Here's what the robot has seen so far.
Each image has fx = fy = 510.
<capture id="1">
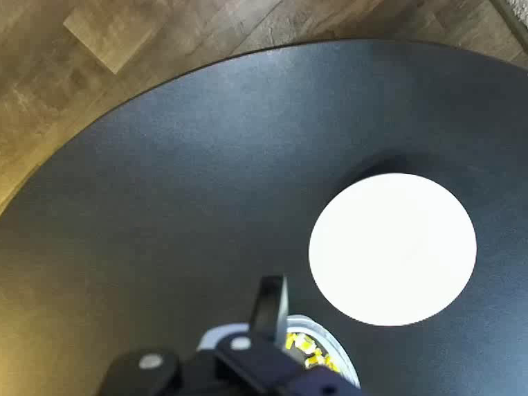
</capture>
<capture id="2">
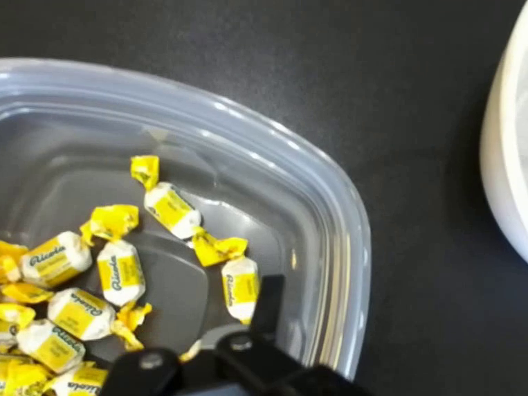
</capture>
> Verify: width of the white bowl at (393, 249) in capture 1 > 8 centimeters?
Yes
